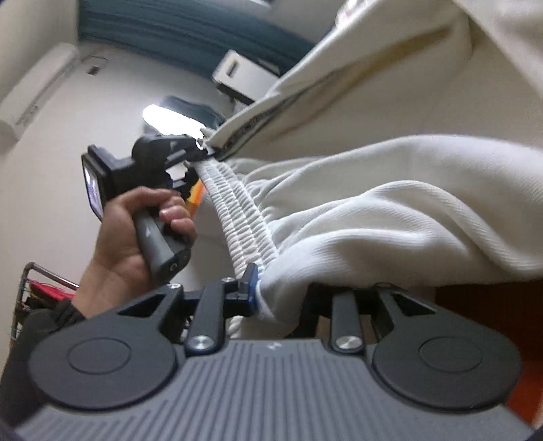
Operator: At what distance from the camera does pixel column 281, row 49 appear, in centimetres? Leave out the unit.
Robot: 155.8
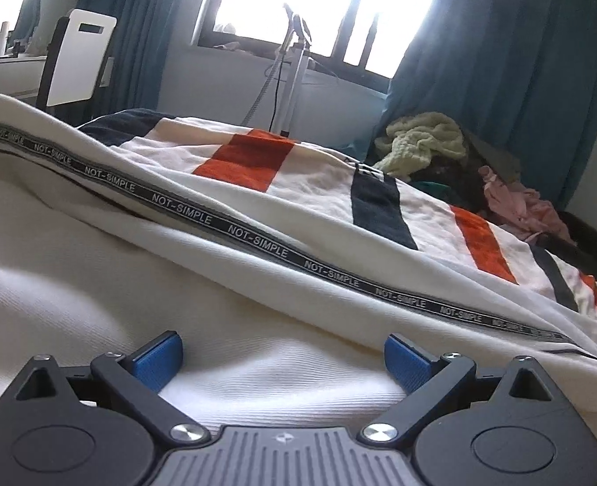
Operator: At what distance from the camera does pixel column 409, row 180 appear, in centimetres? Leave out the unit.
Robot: 128.6
